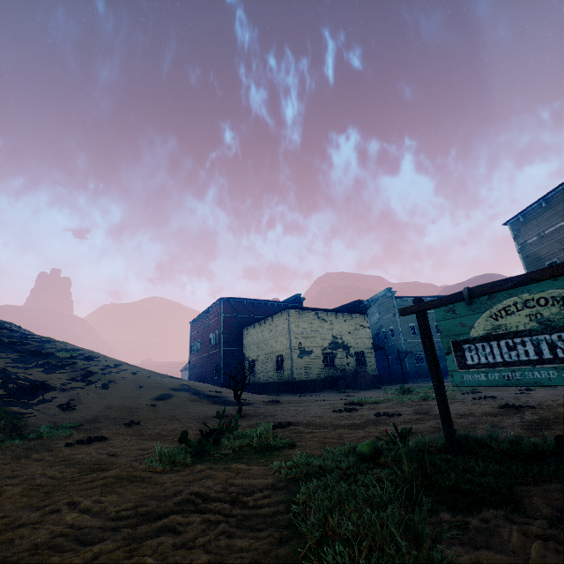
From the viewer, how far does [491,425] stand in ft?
18.8

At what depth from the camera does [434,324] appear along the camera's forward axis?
40.5 m

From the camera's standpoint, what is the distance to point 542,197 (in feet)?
59.5

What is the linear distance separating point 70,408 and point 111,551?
1252cm

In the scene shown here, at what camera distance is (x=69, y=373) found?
15430mm

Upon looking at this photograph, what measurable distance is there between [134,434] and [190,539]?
22.3ft

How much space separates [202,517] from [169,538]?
37 centimetres

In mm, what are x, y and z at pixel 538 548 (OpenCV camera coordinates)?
(1659, 1727, 1827)

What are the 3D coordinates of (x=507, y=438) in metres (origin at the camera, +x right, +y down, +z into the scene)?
(3.71, 2.57, 4.64)

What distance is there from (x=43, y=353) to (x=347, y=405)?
1767 cm

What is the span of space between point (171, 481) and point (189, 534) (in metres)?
1.58

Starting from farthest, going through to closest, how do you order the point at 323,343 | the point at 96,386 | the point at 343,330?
the point at 343,330 → the point at 323,343 → the point at 96,386

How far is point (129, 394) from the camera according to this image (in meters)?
14.2

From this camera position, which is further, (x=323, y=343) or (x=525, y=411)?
(x=323, y=343)

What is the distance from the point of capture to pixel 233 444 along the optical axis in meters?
5.13

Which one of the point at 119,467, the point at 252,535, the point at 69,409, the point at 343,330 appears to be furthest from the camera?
the point at 343,330

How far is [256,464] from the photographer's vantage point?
4.22m

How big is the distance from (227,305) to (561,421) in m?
31.6

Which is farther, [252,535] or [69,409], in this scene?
[69,409]

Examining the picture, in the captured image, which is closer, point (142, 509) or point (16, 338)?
point (142, 509)

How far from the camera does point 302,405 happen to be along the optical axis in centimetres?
1232

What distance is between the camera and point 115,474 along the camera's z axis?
4180 millimetres

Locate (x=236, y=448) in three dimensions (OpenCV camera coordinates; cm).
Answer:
(-83, 306, 516)
